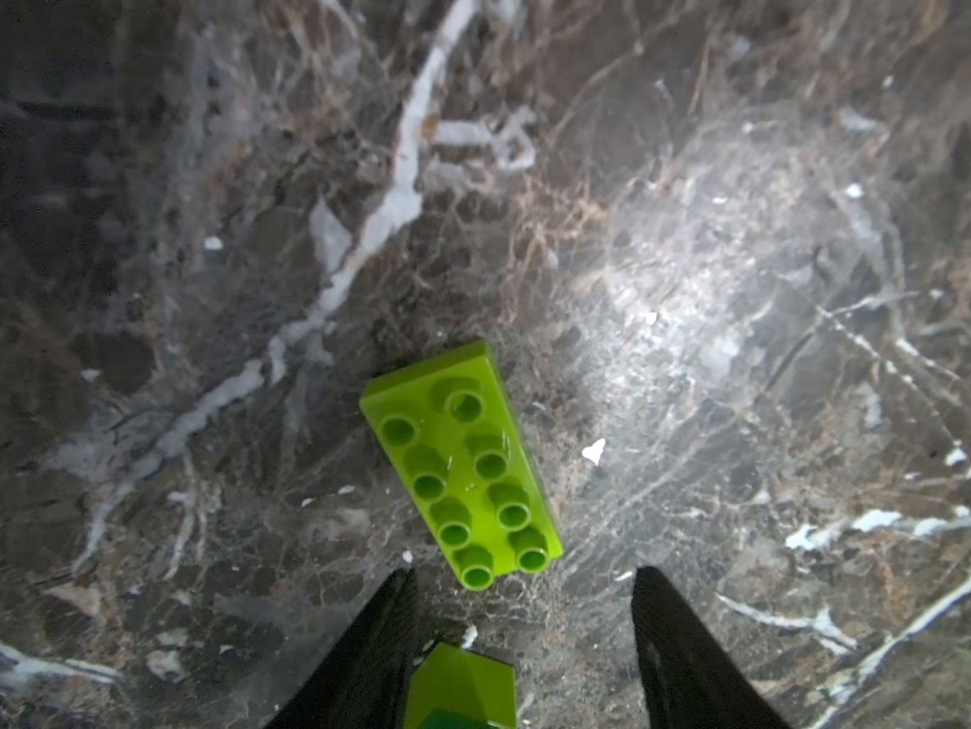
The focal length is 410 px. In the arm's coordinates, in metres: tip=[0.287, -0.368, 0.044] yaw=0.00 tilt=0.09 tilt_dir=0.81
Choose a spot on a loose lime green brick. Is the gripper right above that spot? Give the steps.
Loose lime green brick: pixel (460, 463)
Spot straight below the gripper: (515, 535)
Offset right in the image ≈ -0.013 m
Offset up in the image ≈ 0.020 m
Image right, in the arm's axes = (cos(yaw), sin(yaw)) = (cos(0.00), sin(0.00)) = (1.000, 0.000)
Image up, in the arm's axes = (-sin(yaw), cos(yaw)) = (0.000, 1.000)
Move = offset right × image right + offset up × image up = -0.013 × (1.000, 0.000) + 0.020 × (0.000, 1.000) = (-0.013, 0.020) m
New position = tip + move = (0.287, -0.368) + (-0.013, 0.020) = (0.274, -0.348) m
Length of the move = √((-0.013)² + 0.020²) = 0.024 m
Lined up (within 0.02 m)? 0.024 ≥ 0.02, so no
